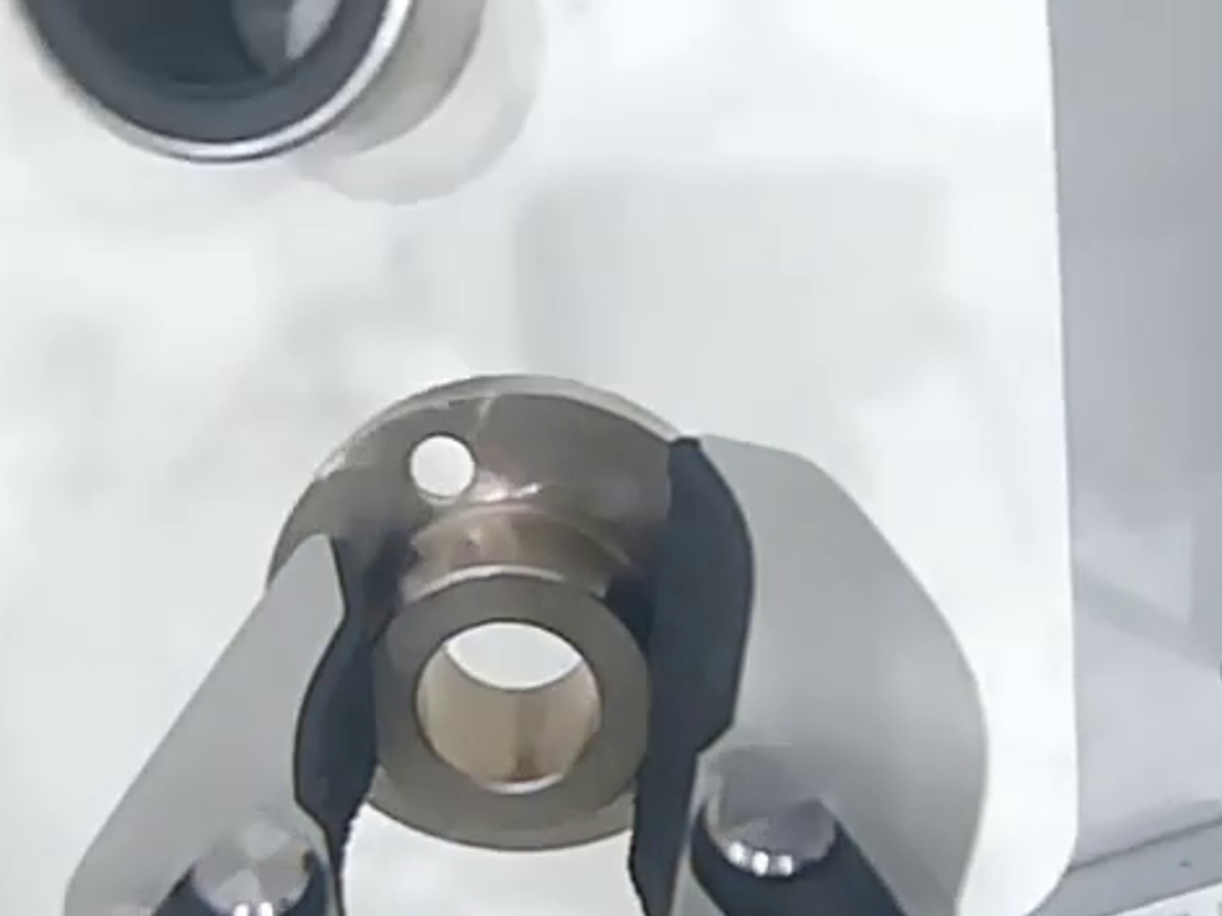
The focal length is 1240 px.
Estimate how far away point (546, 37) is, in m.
0.206
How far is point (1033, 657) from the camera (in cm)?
23.4
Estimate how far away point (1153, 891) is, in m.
0.850
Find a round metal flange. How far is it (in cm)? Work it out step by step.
Position in the image: (496, 496)
Opposite edges: (444, 837), (484, 380)
Apparent span = sqrt((484 - 444)^2 + (837 - 380)^2) = 459 px
Actual span ≈ 4.9 cm
Depth = focal length * actual span / apparent span = 1240 * 4.9 / 459 = 13.2 cm
